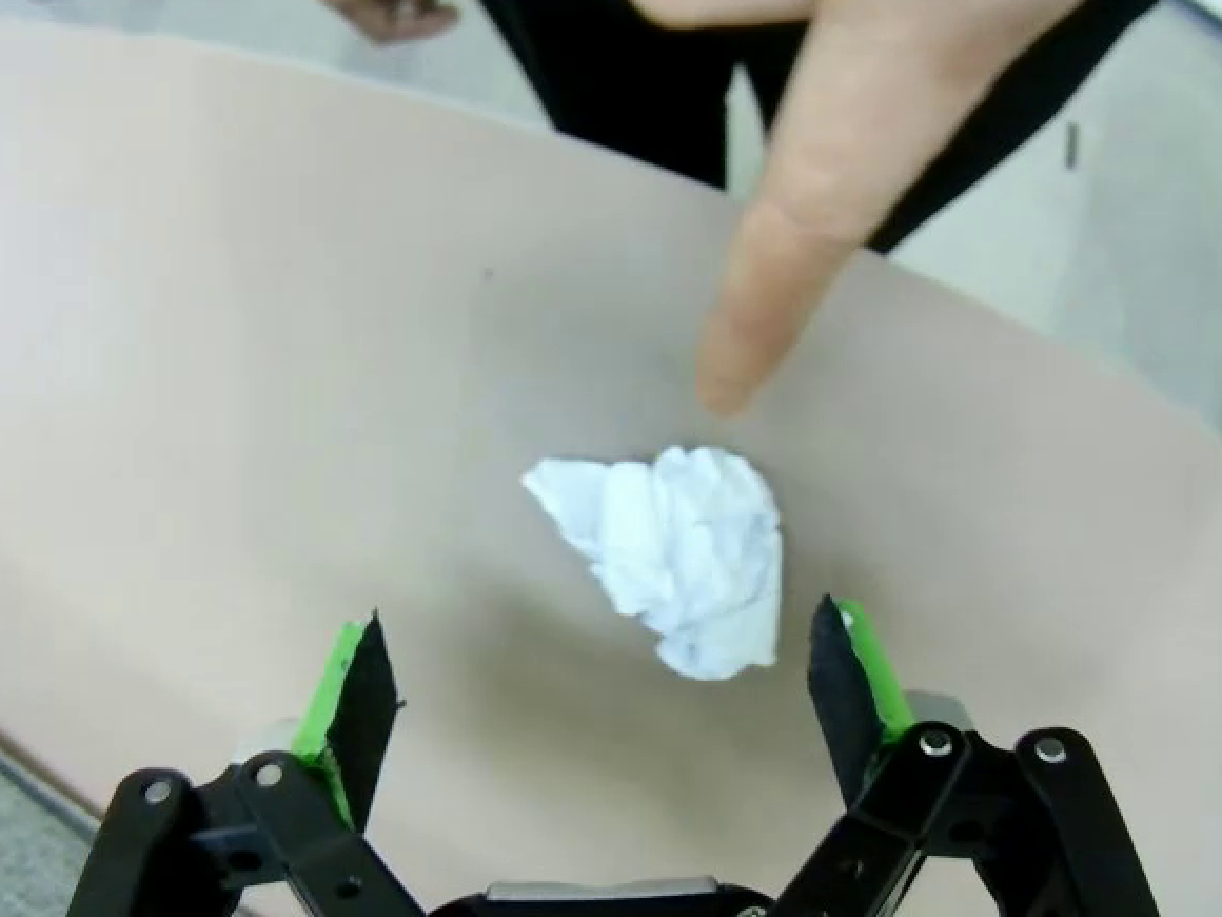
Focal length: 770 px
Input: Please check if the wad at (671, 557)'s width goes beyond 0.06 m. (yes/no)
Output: no
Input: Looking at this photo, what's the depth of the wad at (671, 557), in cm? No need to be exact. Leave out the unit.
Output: 17
